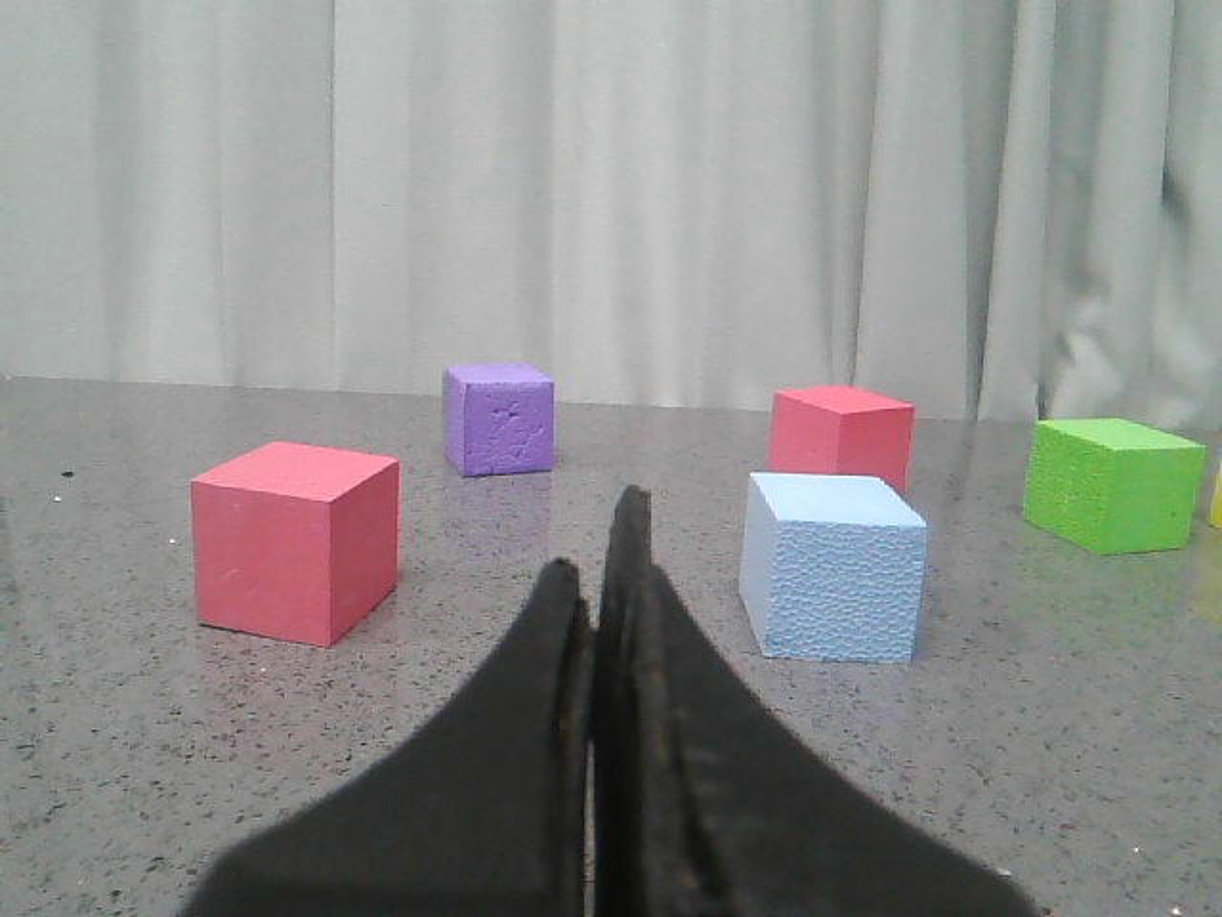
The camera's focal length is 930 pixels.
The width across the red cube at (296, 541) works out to 8.2cm.
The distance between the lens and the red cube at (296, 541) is 36.1cm.
